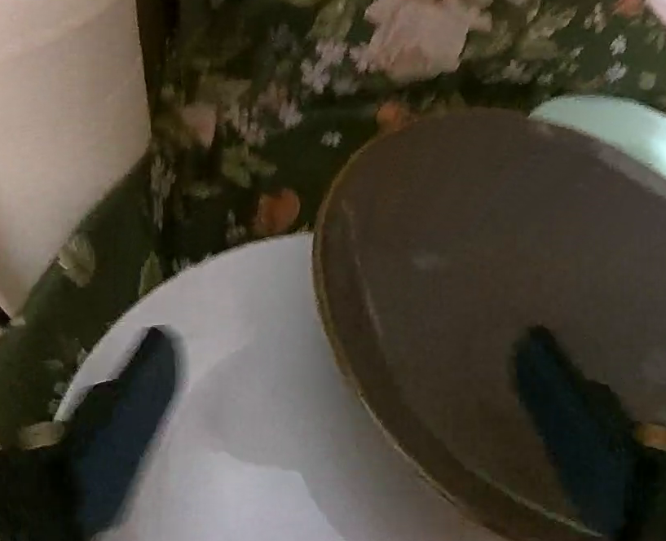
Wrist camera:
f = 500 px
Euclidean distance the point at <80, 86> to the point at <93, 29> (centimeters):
1.5
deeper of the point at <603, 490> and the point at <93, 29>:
point at <93, 29>
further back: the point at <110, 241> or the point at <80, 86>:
point at <110, 241>
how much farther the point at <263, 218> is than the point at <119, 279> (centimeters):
7.6
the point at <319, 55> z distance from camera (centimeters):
22.9
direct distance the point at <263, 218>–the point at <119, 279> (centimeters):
8.8
